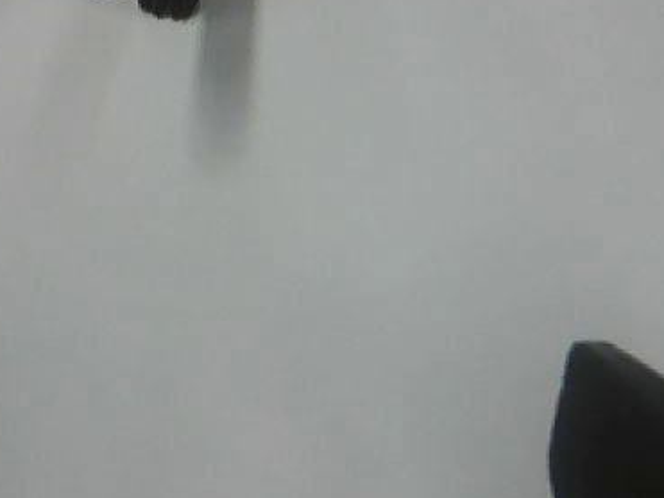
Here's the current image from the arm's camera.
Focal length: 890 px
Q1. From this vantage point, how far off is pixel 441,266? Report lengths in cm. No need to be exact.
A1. 42 centimeters

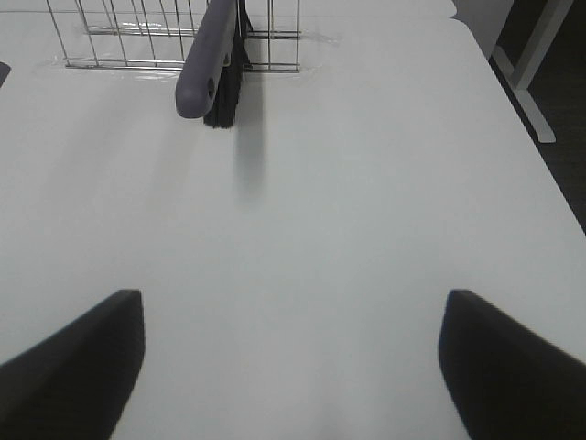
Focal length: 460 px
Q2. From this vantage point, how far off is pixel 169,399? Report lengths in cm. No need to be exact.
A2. 32 centimeters

